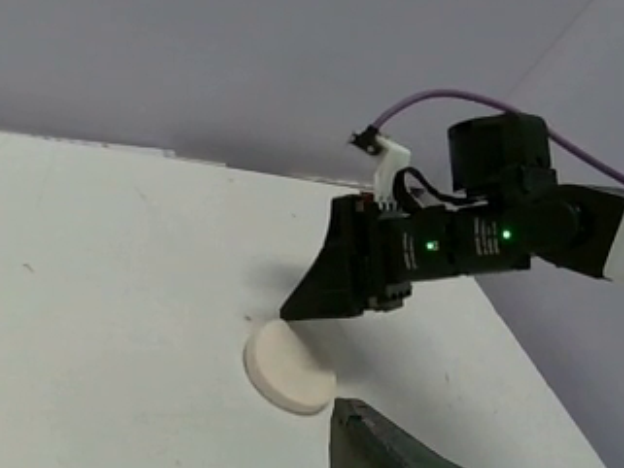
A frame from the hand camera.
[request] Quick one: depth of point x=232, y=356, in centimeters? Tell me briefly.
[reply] Close to 64.5cm.
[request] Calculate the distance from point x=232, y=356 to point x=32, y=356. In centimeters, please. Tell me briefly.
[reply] Around 18.0cm, point to point.
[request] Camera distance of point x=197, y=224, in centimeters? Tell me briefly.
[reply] It's 75.3cm away.
